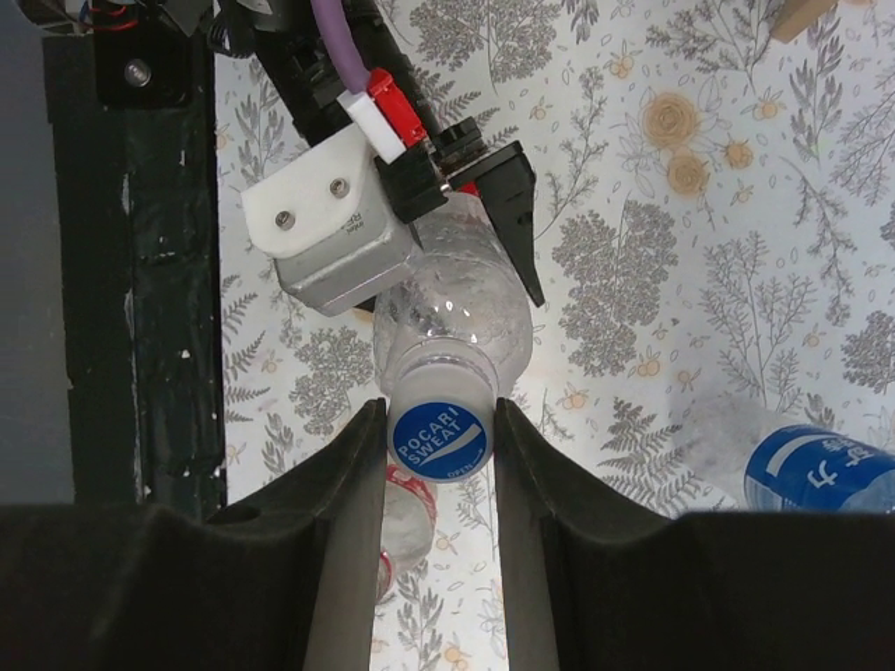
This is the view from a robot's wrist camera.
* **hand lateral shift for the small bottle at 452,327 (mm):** right: 3
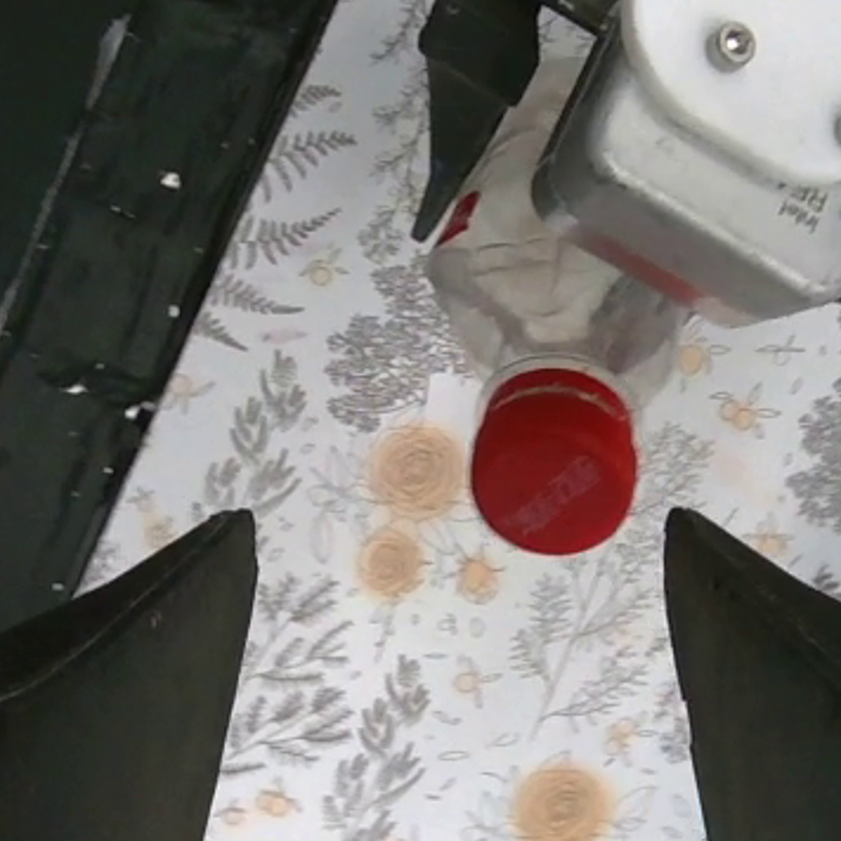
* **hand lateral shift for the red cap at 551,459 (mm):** right: 16
